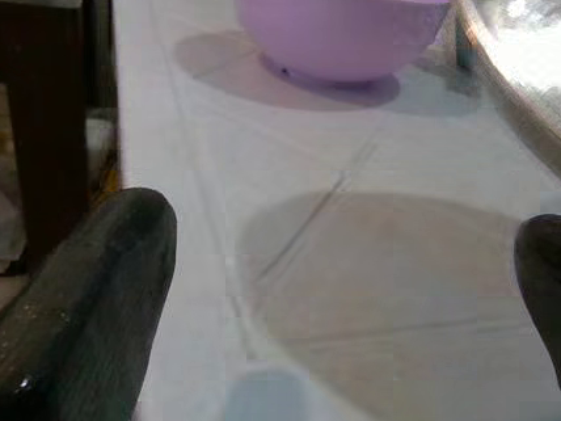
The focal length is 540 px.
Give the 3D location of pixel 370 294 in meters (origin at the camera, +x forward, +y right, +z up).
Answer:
(0.180, 0.031, -0.028)

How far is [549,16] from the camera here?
0.160 meters

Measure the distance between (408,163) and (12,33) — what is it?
0.360 meters

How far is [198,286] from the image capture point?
0.170 m

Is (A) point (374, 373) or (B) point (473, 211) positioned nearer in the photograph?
(A) point (374, 373)

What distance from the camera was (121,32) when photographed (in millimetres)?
364

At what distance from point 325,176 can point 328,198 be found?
0.062 ft

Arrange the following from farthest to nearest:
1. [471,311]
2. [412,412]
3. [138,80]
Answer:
1. [138,80]
2. [471,311]
3. [412,412]

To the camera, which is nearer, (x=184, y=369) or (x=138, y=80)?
(x=184, y=369)

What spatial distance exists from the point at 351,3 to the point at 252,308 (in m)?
0.183

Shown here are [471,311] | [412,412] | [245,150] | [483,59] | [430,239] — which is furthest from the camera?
[245,150]

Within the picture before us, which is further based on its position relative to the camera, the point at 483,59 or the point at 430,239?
the point at 430,239

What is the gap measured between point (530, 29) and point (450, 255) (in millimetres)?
88

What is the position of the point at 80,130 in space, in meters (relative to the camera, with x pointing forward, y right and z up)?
(0.527, -0.193, 0.078)

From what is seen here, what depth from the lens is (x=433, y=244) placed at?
8.26 inches

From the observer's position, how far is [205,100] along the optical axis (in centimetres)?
29.1

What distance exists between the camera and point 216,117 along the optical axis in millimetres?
276

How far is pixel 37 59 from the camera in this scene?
0.467 meters

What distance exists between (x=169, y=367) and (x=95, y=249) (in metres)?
0.076

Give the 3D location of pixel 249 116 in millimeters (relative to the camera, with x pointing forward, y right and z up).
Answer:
(283, -16, 50)

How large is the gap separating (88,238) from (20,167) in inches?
20.21

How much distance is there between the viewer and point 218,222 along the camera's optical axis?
20.0cm

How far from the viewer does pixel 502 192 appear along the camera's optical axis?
0.830 feet
